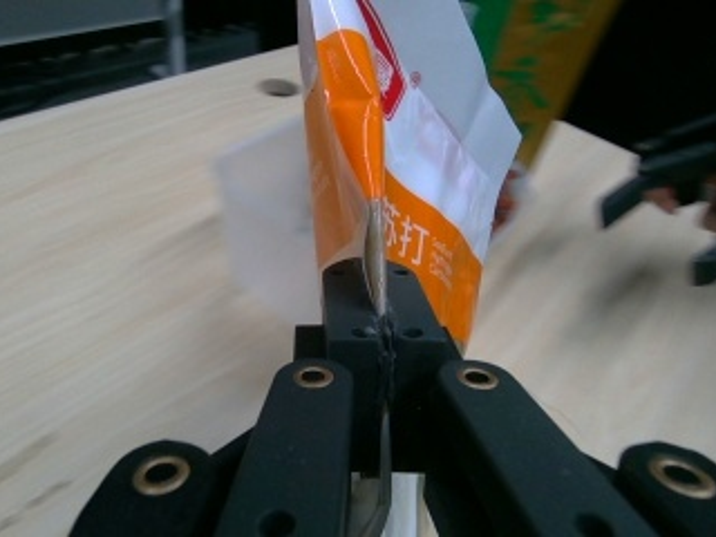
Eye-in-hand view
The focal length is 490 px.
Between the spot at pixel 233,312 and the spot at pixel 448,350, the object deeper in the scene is the spot at pixel 233,312.
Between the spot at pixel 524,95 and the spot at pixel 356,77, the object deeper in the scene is the spot at pixel 524,95.
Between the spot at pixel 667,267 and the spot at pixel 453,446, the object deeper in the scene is the spot at pixel 667,267.
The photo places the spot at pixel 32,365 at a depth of 26.1 cm.
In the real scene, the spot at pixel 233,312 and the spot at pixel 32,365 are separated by 11.9 cm, point to point.
